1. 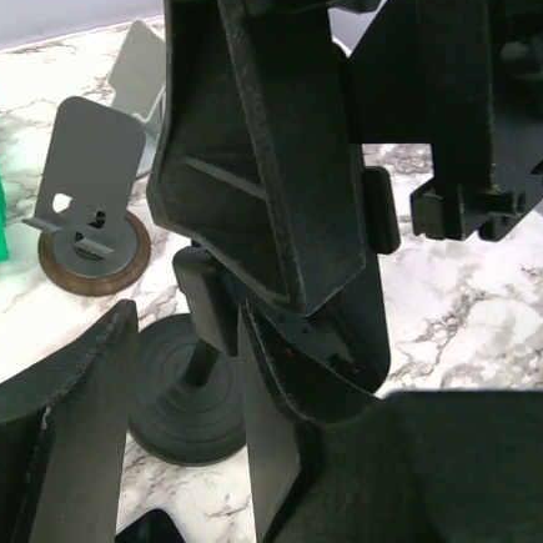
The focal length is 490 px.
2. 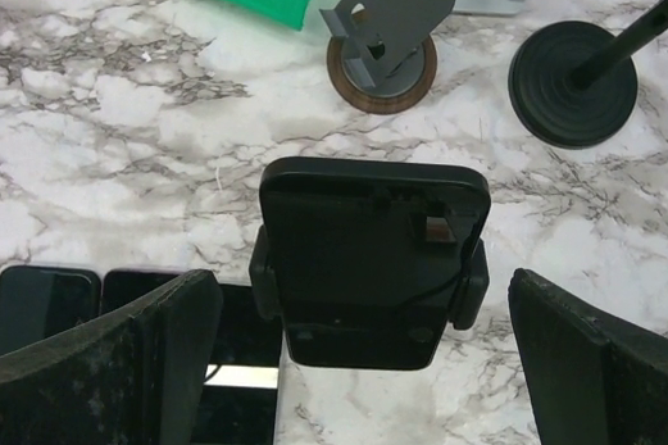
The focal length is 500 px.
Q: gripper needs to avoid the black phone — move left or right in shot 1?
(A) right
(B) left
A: A
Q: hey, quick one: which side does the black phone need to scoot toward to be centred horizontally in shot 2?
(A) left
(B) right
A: B
